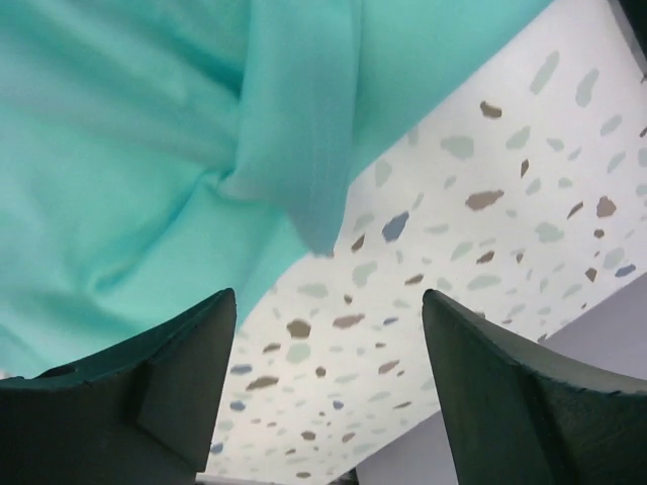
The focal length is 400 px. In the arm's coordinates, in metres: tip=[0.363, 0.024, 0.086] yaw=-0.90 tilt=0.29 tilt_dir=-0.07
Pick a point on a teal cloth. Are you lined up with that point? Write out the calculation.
Teal cloth: pixel (187, 140)
Going straight down, the gripper lands at: (303, 206)
Gap right in the picture ≈ -0.049 m
Gap up in the picture ≈ 0.035 m
Picture right, in the arm's axes = (cos(yaw), sin(yaw)) = (cos(-0.90), sin(-0.90)) = (0.622, -0.783)
Picture up, in the arm's axes = (-sin(yaw), cos(yaw)) = (0.783, 0.622)
Move = gap right * picture right + gap up * picture up = -0.049 * (0.622, -0.783) + 0.035 * (0.783, 0.622) = (-0.003, 0.060) m
Goal = tip + move = (0.363, 0.024) + (-0.003, 0.060) = (0.360, 0.084) m
Length of the move = sqrt((-0.003)^2 + 0.060^2) = 0.060 m
Lined up (within 0.02 m)? 0.060 >= 0.02, so no
